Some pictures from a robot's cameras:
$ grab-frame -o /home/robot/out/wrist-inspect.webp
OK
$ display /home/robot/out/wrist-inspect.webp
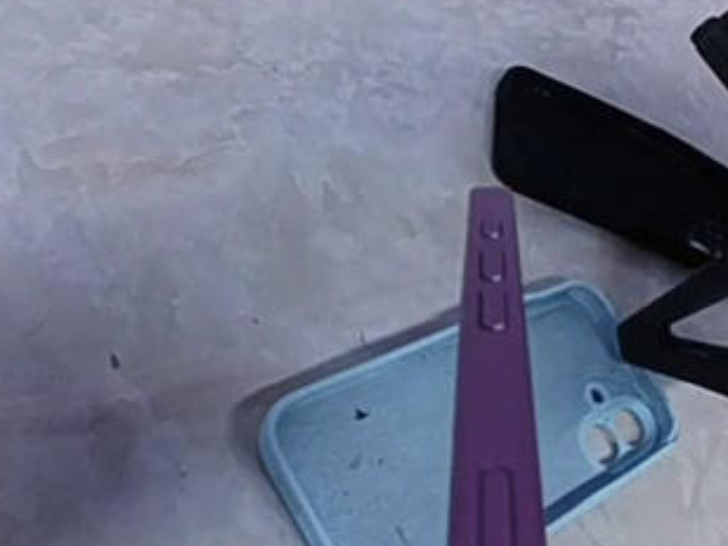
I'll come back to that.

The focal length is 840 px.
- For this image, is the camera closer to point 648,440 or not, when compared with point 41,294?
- no
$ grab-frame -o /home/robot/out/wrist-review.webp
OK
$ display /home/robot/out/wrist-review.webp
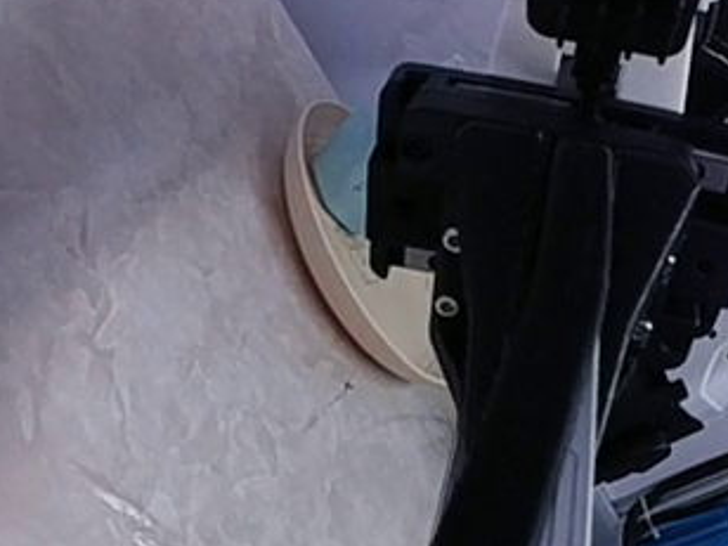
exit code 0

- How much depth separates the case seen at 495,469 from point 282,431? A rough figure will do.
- 28 cm
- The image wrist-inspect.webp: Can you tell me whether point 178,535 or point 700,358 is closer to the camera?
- point 178,535
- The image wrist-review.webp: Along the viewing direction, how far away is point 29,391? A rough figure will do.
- 26 cm
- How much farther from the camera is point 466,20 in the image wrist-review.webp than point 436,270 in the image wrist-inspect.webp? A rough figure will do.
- 36 cm
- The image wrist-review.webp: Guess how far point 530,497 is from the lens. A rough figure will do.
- 9 cm
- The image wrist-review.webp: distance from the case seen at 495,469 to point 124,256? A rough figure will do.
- 27 cm
